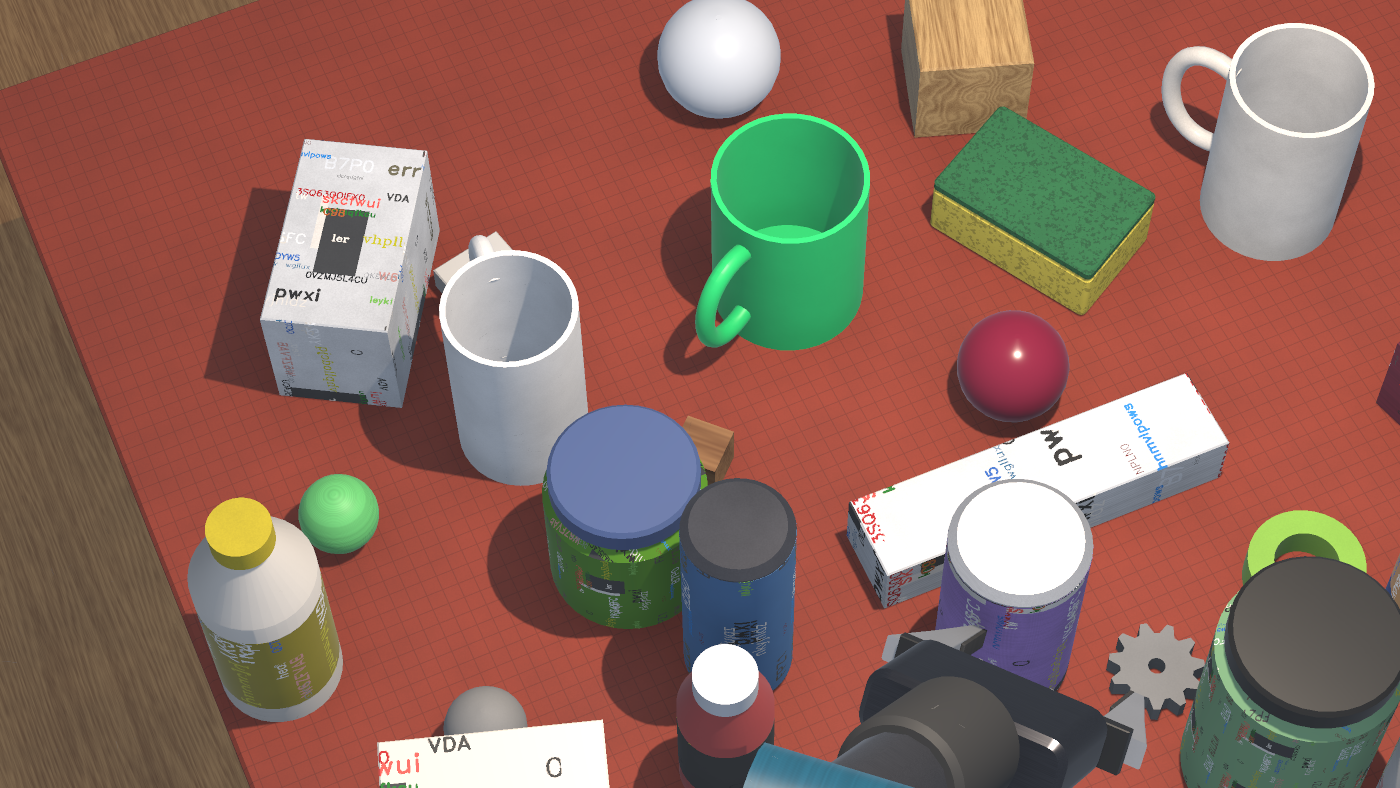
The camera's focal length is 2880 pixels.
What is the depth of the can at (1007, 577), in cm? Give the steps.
Real span ~ 6.4 cm
Opposite edges: (944, 563), (1083, 594)
Apparent span = sqrt((1083 - 944)**2 + (594 - 563)**2) = 142 px
Distance = focal length * real span / apparent span = 2880 * 6.4 / 142 = 129.8 cm
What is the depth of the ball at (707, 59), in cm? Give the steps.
Real span ~ 6.5 cm
Opposite edges: (658, 59), (780, 59)
Apparent span = 780 - 658 = 122 px
Distance = focal length * real span / apparent span = 2880 * 6.5 / 122 = 153.4 cm
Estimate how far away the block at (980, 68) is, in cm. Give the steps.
Real span ~ 7.1 cm
Opposite edges: (904, 68), (1033, 68)
Apparent span = 1033 - 904 = 129 px
Distance = focal length * real span / apparent span = 2880 * 7.1 / 129 = 158.5 cm
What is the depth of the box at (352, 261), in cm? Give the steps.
Real span ~ 13.3 cm
Opposite edges: (323, 399), (377, 146)
Apparent span = sqrt((377 - 323)**2 + (399 - 146)**2) = 259 px
Distance = focal length * real span / apparent span = 2880 * 13.3 / 259 = 147.9 cm
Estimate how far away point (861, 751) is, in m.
1.11
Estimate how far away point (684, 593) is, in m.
1.33
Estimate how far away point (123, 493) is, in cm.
225.3
